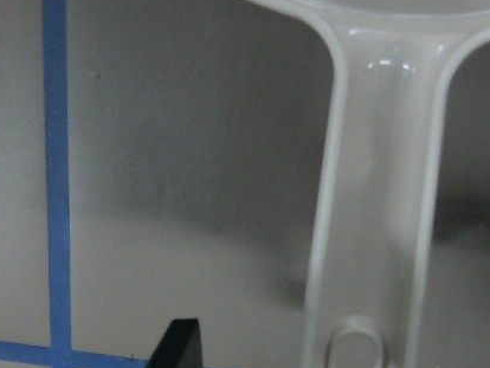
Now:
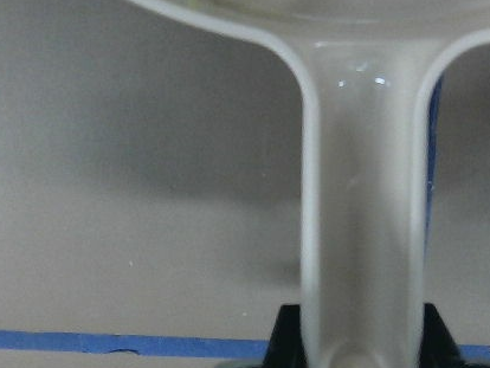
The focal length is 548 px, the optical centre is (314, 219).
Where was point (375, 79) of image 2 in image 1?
moved
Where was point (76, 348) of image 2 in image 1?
out of view
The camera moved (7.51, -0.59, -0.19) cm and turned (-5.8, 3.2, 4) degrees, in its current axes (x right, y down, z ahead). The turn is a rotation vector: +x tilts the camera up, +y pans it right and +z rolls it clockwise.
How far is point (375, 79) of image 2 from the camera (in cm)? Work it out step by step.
In image 1: it moved, so can't triangulate
Depth ≈ 15.1 cm
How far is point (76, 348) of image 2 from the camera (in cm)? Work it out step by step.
In image 1: out of view, so can't triangulate
Depth ≈ 24.2 cm
